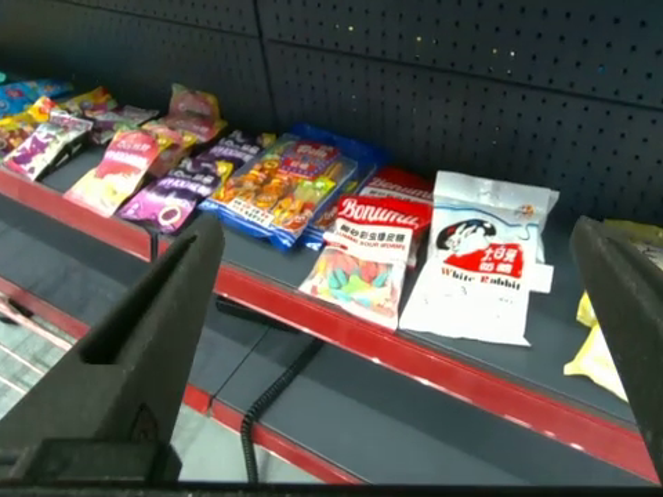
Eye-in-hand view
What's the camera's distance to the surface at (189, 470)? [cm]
~94.4 centimetres
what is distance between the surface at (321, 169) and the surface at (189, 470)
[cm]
~68.5 centimetres
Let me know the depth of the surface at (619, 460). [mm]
~431 millimetres
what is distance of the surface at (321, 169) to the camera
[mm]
~680 millimetres
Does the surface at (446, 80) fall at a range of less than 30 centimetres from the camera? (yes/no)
No
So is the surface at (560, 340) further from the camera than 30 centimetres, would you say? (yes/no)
Yes
